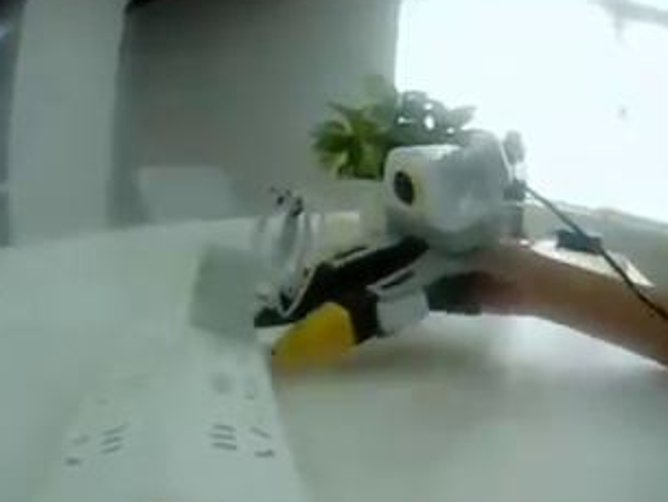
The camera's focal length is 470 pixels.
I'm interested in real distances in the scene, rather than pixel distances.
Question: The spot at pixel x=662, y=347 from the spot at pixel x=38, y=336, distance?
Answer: about 0.54m

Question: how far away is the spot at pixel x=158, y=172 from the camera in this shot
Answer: about 1.35m

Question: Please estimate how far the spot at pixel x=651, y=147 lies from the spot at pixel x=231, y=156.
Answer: about 2.35m

